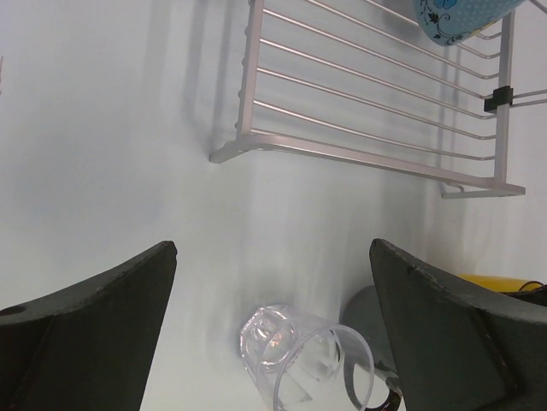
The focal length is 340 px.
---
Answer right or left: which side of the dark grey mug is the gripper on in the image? left
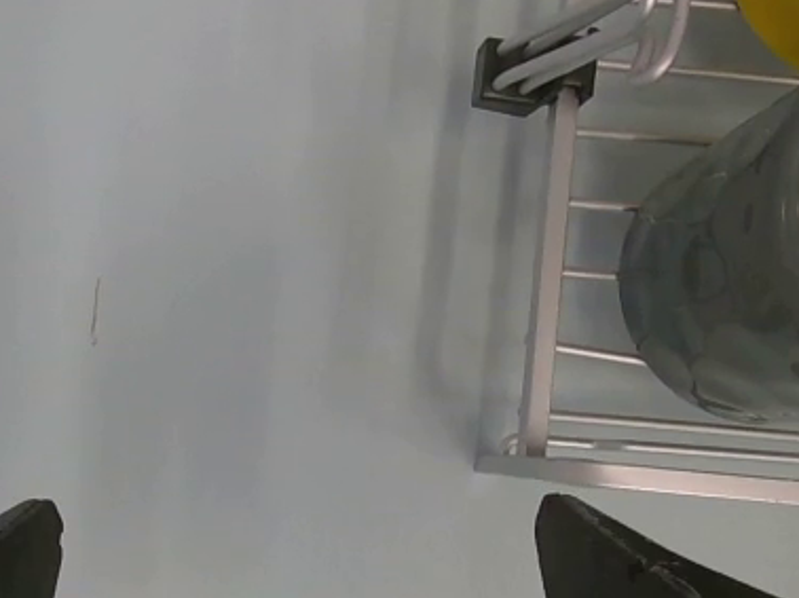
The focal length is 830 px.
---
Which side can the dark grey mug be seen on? right
